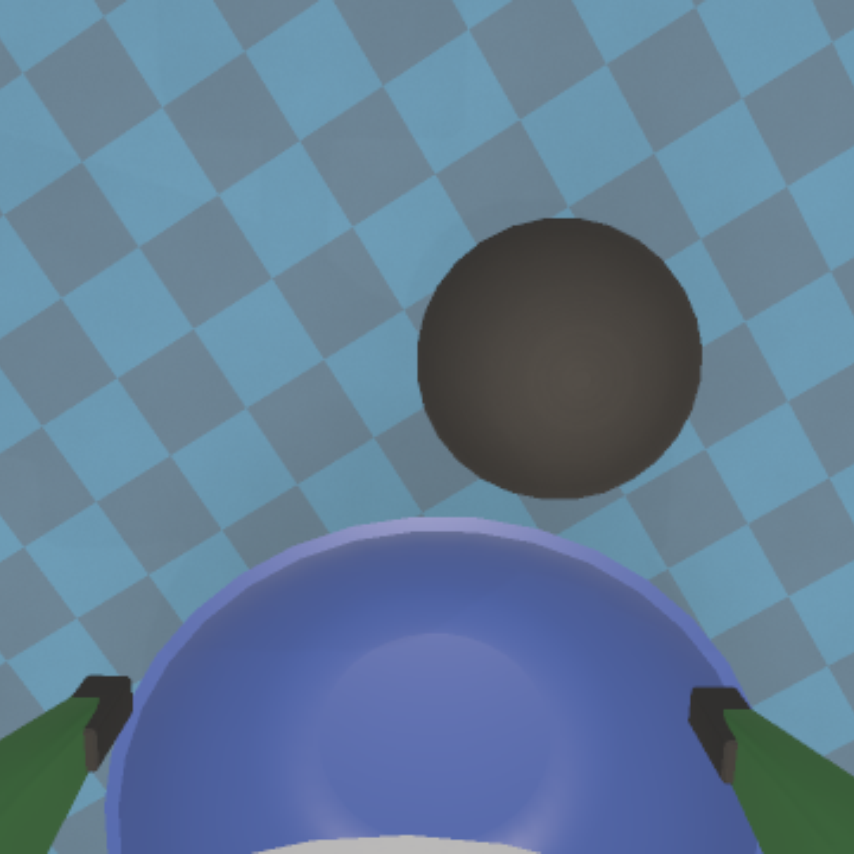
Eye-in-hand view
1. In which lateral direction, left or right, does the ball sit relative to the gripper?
right
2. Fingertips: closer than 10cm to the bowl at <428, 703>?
yes
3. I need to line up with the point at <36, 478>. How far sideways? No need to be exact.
9cm left
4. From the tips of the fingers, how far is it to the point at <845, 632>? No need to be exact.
about 13cm
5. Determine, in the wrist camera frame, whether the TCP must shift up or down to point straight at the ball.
up
